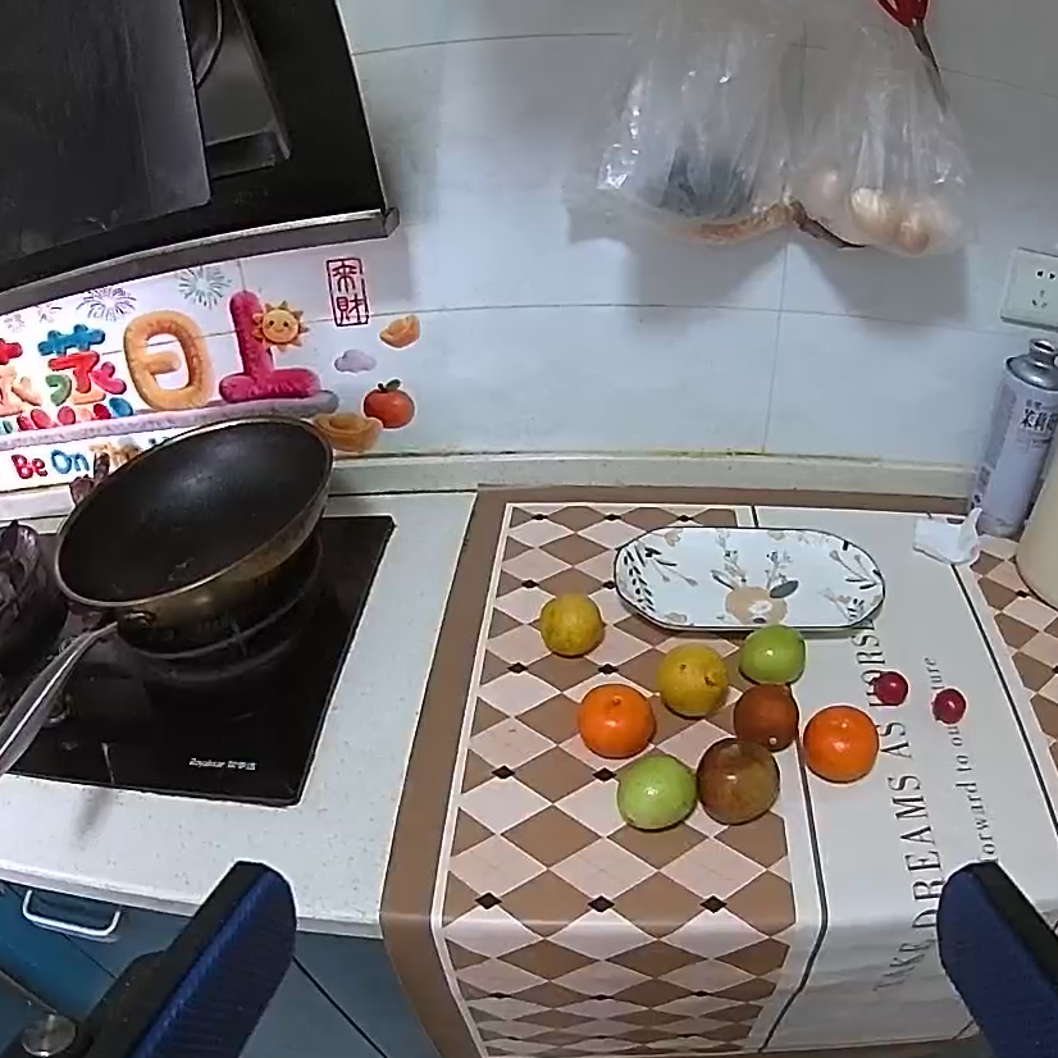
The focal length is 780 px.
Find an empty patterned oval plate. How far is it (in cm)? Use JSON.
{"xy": [749, 577], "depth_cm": 81.2}
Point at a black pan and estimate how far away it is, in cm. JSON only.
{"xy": [196, 534], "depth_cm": 76.9}
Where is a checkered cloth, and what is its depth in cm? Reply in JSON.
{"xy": [606, 920], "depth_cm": 54.5}
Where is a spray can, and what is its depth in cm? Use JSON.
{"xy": [1022, 432], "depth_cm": 78.5}
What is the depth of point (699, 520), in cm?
89.5
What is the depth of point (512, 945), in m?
0.548
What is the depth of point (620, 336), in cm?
81.6
